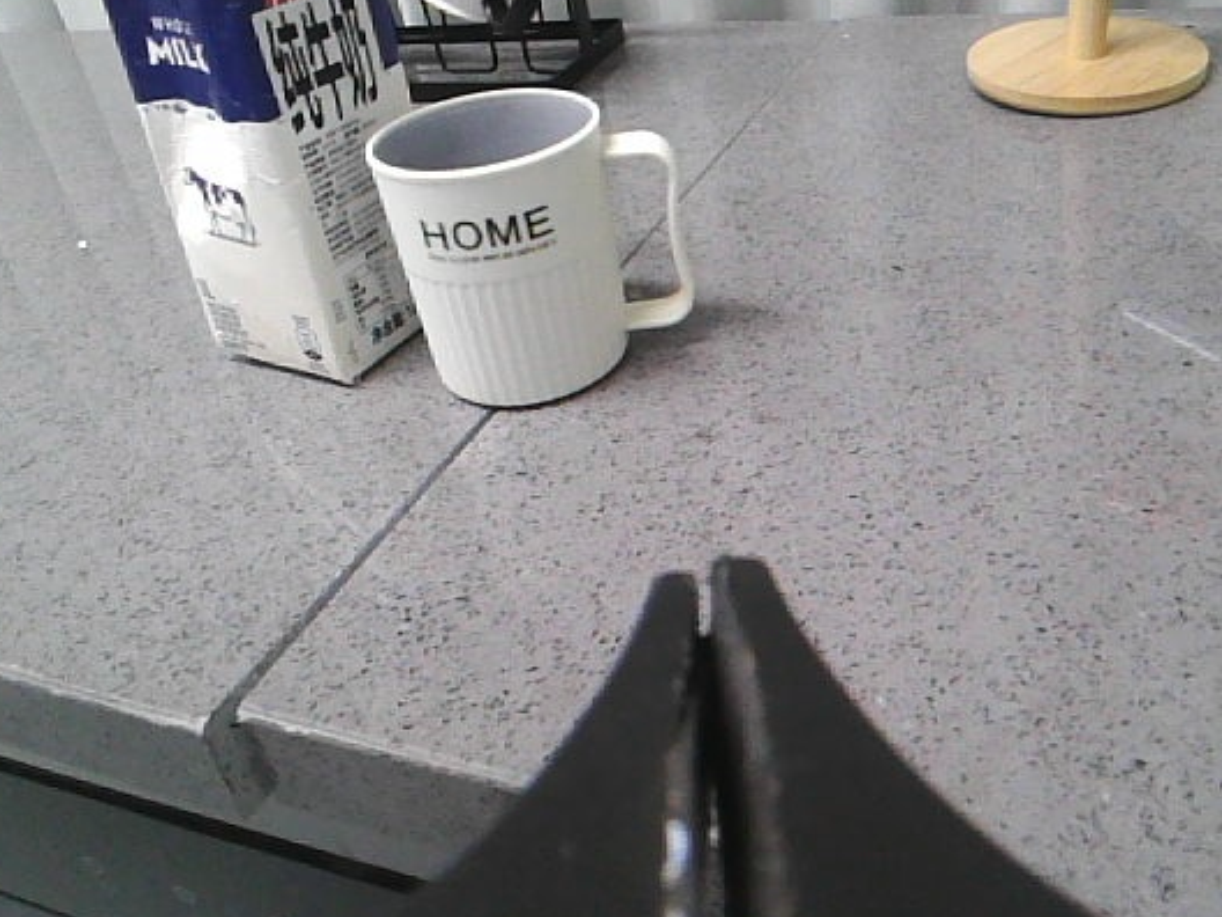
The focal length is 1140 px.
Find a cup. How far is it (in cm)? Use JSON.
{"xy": [491, 191], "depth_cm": 37.5}
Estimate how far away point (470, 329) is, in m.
0.406
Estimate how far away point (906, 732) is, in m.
0.281
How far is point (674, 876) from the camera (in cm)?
6.5
